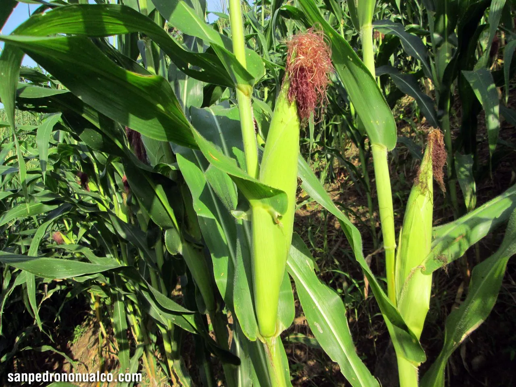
- What distance is the green stem at (x=385, y=213) from the camera at in inches? Number only.
= 24.1
- Which has the lower depth value, the corn leaf at (x=123, y=26) or the broad green leaf at (x=219, y=209)?
= corn leaf
- Find the depth of the brown corn silk at (x=308, y=71). (in inches) Number only.
= 18.2
- Is the camera closer to the surface at (x=164, y=214) than to the green husk at (x=263, y=222)? Answer yes or no.
= No
- depth check: the surface at (x=113, y=13) vs the surface at (x=210, y=298), which is farther
= surface at (x=210, y=298)
